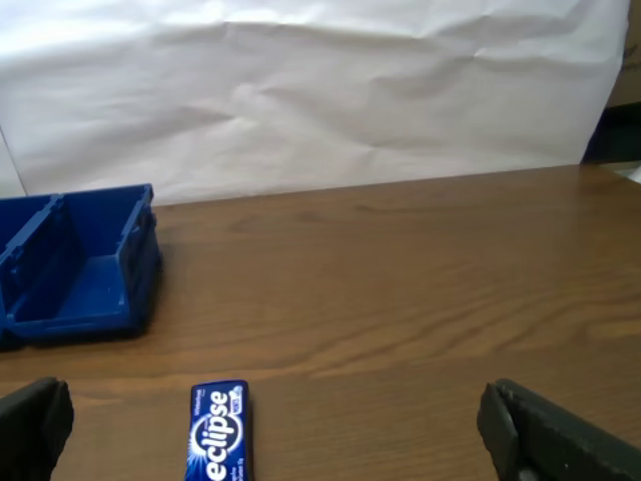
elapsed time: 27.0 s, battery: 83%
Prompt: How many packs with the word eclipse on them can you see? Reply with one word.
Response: One

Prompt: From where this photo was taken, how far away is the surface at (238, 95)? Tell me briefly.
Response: Around 0.554 metres.

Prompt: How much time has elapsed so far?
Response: 27.0 s

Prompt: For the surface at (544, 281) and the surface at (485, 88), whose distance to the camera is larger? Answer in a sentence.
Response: The surface at (485, 88) is farther.

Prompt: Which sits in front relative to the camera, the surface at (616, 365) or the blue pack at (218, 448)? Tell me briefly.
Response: Should be the blue pack at (218, 448).

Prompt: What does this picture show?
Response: A wooden table with a blue plastic bin and a small eclipse pack sits in front of a white backdrop, with dark gripper fingers at the edges.

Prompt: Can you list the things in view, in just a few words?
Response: Blue bin, eclipse pack, wooden table, white backdrop, gripper fingers

